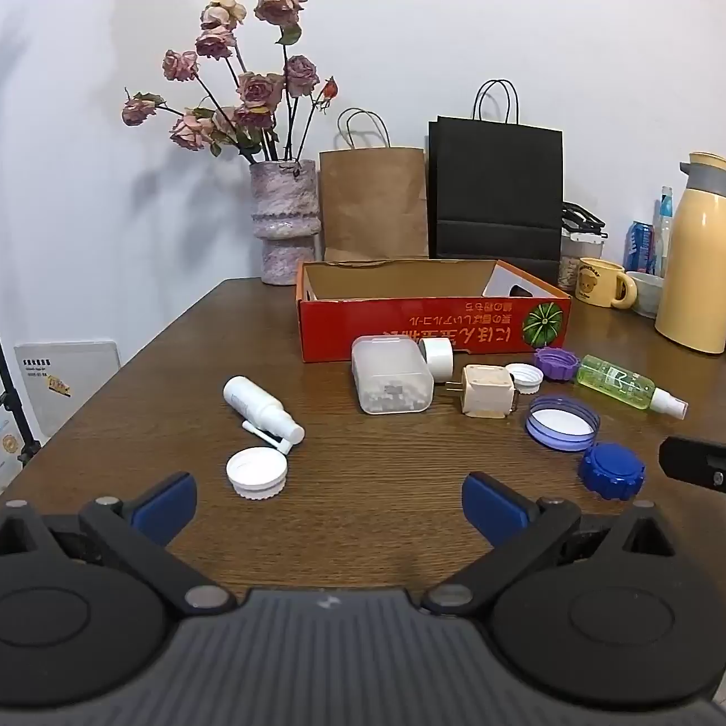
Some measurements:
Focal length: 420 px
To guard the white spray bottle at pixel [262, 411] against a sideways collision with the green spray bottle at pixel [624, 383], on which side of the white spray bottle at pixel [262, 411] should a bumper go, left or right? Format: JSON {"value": "right"}
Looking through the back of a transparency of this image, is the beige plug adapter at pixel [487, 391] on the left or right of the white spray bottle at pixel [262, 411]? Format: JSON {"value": "left"}
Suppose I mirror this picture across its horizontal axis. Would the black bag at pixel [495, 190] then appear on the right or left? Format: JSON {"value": "right"}
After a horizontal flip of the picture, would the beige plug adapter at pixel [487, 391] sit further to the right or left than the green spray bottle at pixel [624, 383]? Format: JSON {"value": "right"}
